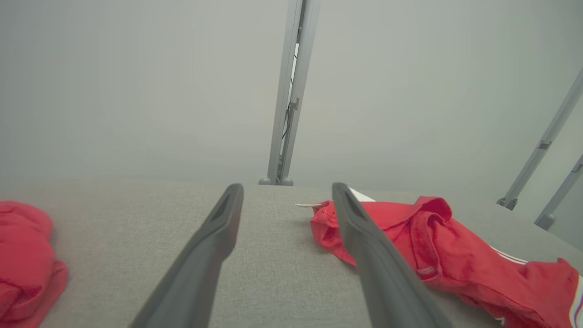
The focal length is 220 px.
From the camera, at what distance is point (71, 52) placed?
1.623 ft

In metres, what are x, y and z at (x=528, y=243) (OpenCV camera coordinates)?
(0.422, 0.156, 0.381)

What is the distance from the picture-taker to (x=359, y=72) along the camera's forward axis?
2.096ft

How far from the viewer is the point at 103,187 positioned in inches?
14.03

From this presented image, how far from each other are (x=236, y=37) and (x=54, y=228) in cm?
49.9

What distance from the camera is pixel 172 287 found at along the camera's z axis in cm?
5.7

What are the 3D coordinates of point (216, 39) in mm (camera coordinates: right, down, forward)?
(-181, -281, 542)

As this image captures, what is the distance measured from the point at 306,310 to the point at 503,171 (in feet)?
3.515

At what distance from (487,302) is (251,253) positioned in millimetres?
244

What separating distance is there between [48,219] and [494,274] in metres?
0.478

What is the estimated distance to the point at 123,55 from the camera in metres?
0.519

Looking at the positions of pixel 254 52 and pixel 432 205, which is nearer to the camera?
pixel 432 205

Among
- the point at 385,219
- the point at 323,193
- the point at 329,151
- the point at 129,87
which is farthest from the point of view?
the point at 329,151

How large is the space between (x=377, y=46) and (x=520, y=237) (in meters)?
0.537

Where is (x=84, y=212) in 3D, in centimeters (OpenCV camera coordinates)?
(-27.4, 7.4, 29.1)

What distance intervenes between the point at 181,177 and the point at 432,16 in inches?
33.34

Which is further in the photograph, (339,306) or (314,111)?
(314,111)

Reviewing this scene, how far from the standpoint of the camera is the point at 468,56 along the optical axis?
2.179 ft

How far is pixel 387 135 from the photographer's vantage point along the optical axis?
73.7 cm

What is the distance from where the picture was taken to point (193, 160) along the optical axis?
66.0 cm

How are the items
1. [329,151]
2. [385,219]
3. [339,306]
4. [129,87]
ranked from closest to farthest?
[339,306]
[385,219]
[129,87]
[329,151]

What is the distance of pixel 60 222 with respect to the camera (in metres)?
0.265

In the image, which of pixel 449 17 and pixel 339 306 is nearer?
pixel 339 306
